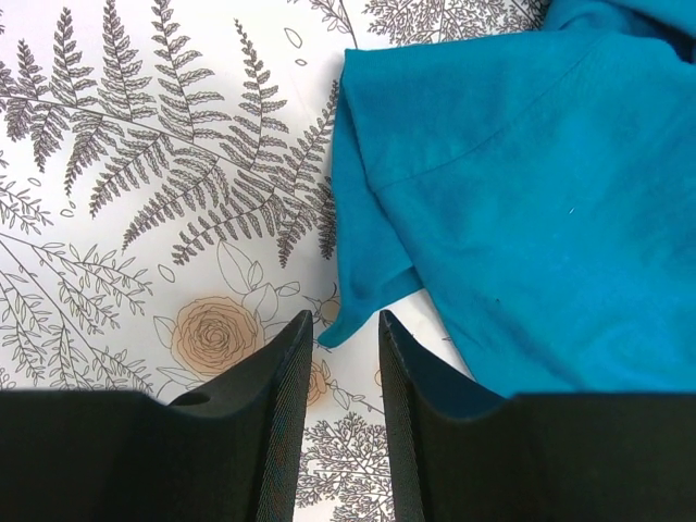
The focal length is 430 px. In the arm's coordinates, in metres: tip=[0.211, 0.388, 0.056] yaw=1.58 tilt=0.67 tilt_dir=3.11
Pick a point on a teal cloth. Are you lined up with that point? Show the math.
Teal cloth: at (516, 169)
Going straight down, the gripper lands at: (343, 301)
Gap right in the image ≈ 0.064 m
Gap up in the image ≈ 0.052 m
Image right, in the arm's axes = (cos(yaw), sin(yaw)) = (cos(1.58), sin(1.58)) = (-0.009, 1.000)
Image up, in the arm's axes = (-sin(yaw), cos(yaw)) = (-1.000, -0.009)
Move = gap right × image right + gap up × image up = 0.064 × (-0.009, 1.000) + 0.052 × (-1.000, -0.009) = (-0.053, 0.064) m
New position = tip + move = (0.211, 0.388) + (-0.053, 0.064) = (0.158, 0.452) m
Length of the move = √((-0.053)² + 0.064²) = 0.083 m
Lined up (within 0.02 m)? 0.083 ≥ 0.02, so no
